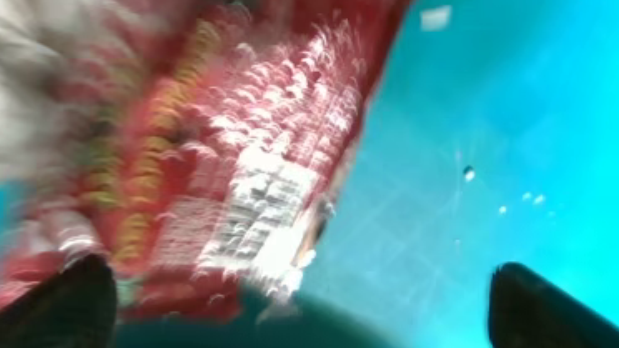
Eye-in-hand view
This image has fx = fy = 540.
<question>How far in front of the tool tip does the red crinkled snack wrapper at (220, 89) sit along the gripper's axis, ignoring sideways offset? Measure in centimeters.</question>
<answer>It's 0.9 centimeters.</answer>
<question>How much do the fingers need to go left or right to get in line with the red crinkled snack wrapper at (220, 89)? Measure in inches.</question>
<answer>0.5 inches left, approximately.</answer>
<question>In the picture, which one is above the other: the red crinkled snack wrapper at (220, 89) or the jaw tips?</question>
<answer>In the picture, the red crinkled snack wrapper at (220, 89) is above the jaw tips.</answer>
